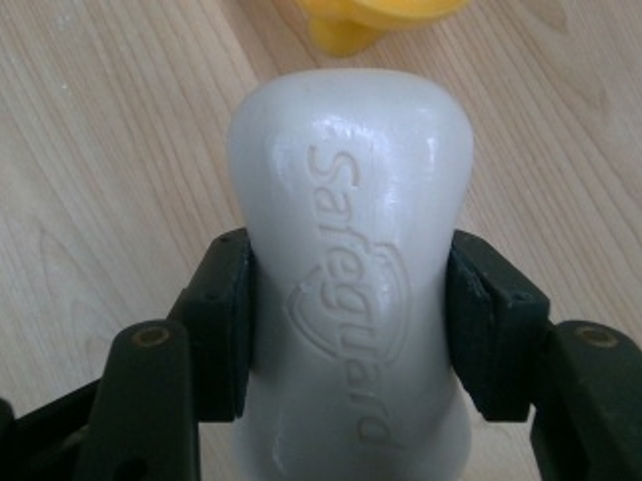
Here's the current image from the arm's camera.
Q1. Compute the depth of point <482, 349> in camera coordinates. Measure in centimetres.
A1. 7.0 centimetres.

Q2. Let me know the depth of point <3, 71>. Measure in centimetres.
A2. 16.9 centimetres.

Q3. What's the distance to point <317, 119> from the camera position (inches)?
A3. 2.6 inches.

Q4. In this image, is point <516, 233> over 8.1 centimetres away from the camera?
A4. Yes.

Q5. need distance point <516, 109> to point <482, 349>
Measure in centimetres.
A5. 13.7 centimetres.

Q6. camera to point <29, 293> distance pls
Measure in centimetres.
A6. 16.8 centimetres.

